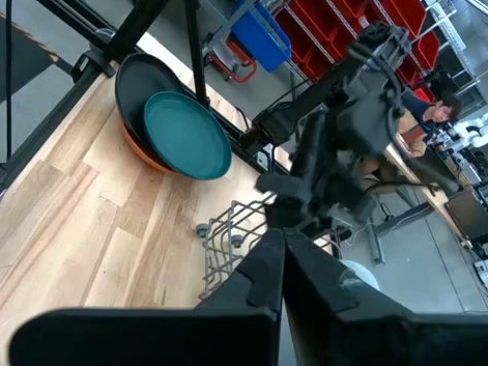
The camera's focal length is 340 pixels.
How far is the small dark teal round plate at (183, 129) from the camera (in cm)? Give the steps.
True size: about 19.3 cm
Edges: (149, 99), (224, 174)
Apparent size = sqrt((224 - 149)^2 + (174 - 99)^2) = 106 px
Depth = focal length * true size / apparent size = 340 * 19.3 / 106 = 61.9 cm
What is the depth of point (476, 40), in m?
4.43
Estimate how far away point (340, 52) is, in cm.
337.1
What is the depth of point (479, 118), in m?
3.22
